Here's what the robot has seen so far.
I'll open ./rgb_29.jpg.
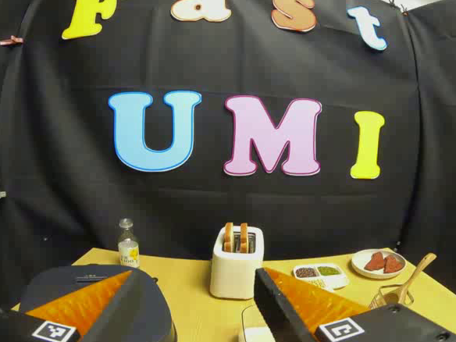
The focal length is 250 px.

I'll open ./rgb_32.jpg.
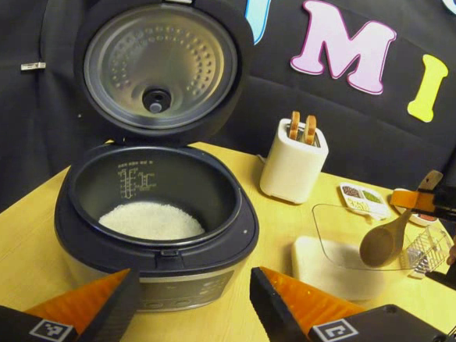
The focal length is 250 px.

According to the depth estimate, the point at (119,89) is 0.298 meters from the camera.
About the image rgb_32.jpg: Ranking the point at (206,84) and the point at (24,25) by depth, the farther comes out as the point at (24,25).
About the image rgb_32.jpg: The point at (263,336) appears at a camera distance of 0.263 meters.
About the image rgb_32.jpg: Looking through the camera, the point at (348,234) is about 0.504 meters away.
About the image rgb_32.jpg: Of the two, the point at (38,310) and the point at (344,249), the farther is the point at (344,249).
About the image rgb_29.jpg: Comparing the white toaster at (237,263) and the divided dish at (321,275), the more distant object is the divided dish.
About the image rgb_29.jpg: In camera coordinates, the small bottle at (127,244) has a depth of 0.663 meters.
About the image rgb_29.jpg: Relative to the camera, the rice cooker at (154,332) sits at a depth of 0.266 meters.
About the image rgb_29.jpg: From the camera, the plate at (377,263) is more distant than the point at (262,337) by 0.282 meters.
